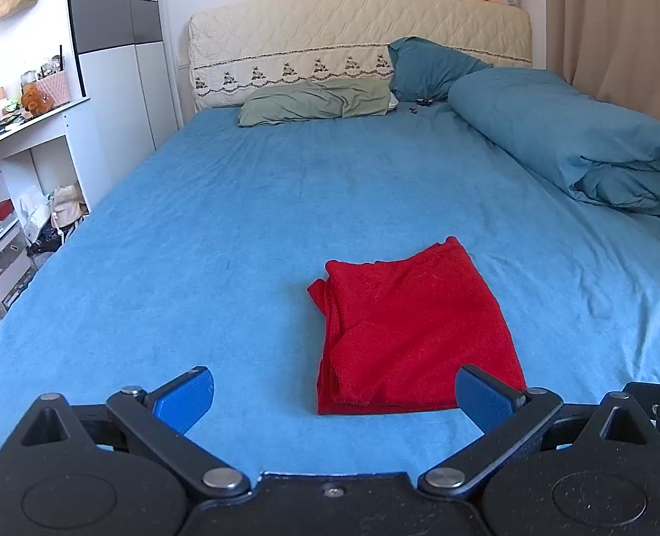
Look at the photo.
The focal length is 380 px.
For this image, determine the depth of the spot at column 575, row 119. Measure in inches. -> It's 28.8 inches away.
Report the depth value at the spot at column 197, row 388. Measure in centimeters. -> It's 11.9 centimeters away.
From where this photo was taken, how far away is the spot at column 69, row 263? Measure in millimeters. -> About 651 millimeters.
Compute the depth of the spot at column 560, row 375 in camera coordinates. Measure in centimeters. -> The camera is 37.8 centimeters from the spot at column 560, row 375.
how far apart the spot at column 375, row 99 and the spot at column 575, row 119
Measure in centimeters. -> They're about 88.1 centimeters apart.
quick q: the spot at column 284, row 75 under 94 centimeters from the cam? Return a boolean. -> false
